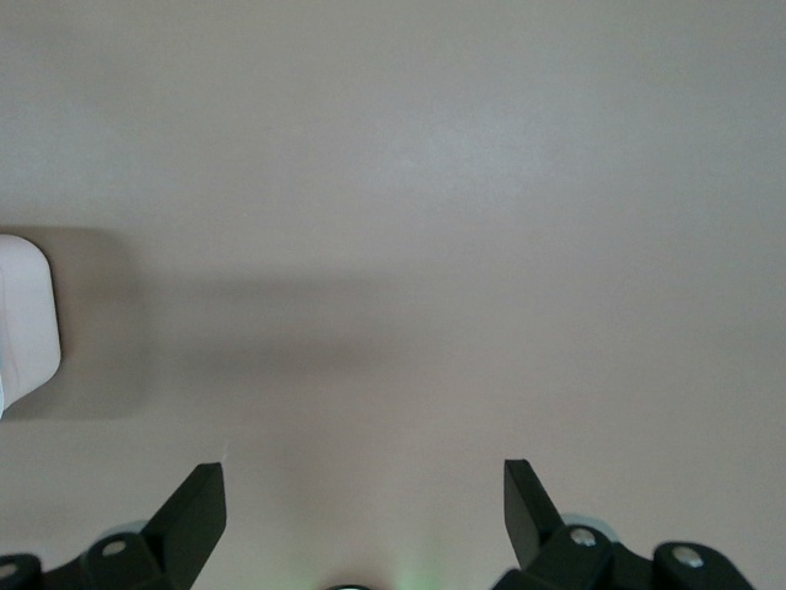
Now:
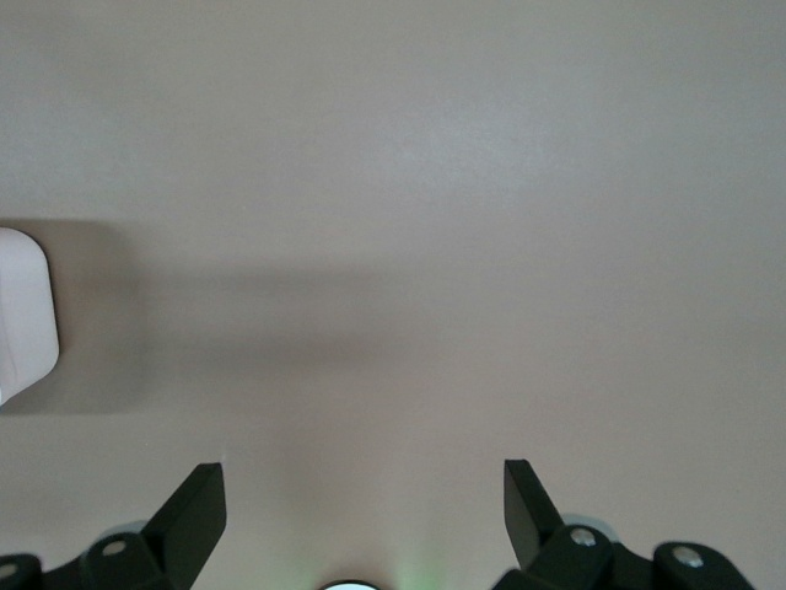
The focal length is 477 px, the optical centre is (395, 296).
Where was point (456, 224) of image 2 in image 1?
[453, 230]
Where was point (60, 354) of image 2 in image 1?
[62, 360]
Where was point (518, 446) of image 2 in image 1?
[518, 449]
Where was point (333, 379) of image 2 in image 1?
[333, 383]
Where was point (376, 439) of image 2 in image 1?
[375, 443]
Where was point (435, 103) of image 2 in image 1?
[432, 111]
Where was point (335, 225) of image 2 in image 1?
[335, 231]
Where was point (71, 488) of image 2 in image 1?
[72, 493]
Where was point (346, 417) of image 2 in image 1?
[346, 421]
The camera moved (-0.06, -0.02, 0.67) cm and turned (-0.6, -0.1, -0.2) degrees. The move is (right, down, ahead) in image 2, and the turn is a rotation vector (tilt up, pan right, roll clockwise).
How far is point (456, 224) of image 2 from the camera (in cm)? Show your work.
Same point in image 1: (453, 230)
Lens distortion: small
With the camera's turn undone = (453, 230) rotated by (0.6, 0.1, 0.2) degrees = (454, 225)
Parallax in x = 454 - 456 = -2 px, too small to triangulate
Depth by eye ≈ 58.3 cm
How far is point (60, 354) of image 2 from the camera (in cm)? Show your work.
Same point in image 1: (62, 360)
Lens distortion: small
With the camera's turn undone = (62, 360) rotated by (0.6, 0.1, 0.2) degrees = (63, 354)
Parallax in x = 63 - 60 = 3 px, too small to triangulate
Depth by eye ≈ 61.6 cm
